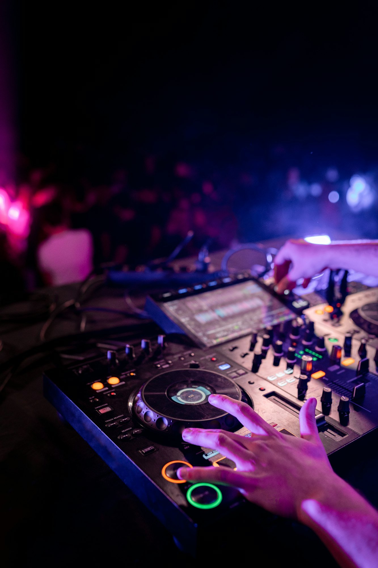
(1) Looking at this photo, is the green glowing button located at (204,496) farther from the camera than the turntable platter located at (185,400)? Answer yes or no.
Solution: No.
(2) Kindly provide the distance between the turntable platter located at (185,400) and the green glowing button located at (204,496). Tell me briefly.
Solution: ~18.3 cm
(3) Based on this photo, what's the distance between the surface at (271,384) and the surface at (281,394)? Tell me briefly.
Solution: approx 3.6 cm
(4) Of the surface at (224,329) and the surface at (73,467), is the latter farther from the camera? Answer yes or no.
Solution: No.
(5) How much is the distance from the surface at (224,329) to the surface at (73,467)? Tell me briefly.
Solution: 46.4 cm or so.
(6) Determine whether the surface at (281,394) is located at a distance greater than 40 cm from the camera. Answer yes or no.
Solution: Yes.
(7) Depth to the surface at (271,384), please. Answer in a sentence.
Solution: It's roughly 91.8 cm from the lens.
